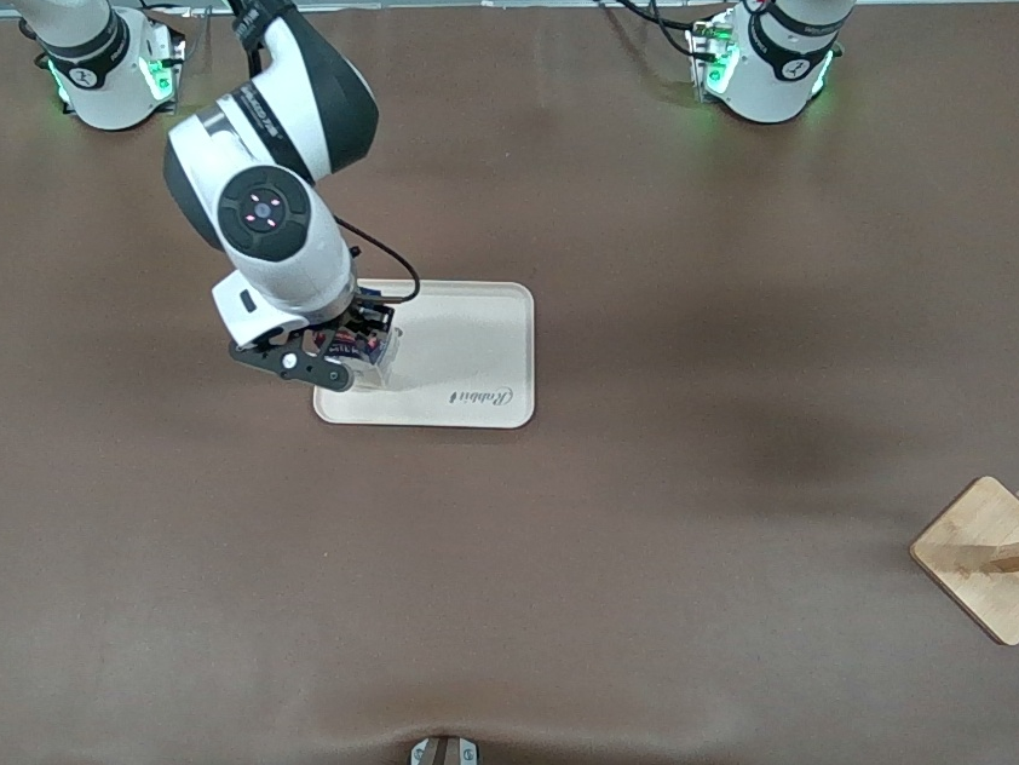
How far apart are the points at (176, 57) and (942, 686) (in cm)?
143.0
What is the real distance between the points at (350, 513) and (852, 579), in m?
0.653
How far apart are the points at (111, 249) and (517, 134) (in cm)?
65.2
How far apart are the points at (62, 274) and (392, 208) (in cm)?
50.5
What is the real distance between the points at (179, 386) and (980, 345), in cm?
114.1
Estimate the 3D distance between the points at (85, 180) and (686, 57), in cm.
98.7
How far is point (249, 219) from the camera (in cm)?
56.7
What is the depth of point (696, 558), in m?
1.032
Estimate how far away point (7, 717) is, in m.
0.983
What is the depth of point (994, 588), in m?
0.997
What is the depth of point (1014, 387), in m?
1.107
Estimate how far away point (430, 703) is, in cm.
96.7
